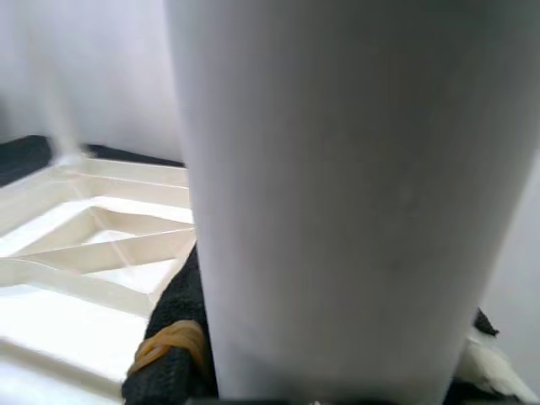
Query: is point (138, 184) more distant from the lens than point (219, 191)
True or false?
Result: True.
Query: Could you check which is nearer to the camera, point (136, 209) or point (484, 390)?
Result: Point (484, 390), I think.
Query: Identify whichever of point (286, 170) and point (118, 197) lies farther from the camera.
Result: That's point (118, 197).
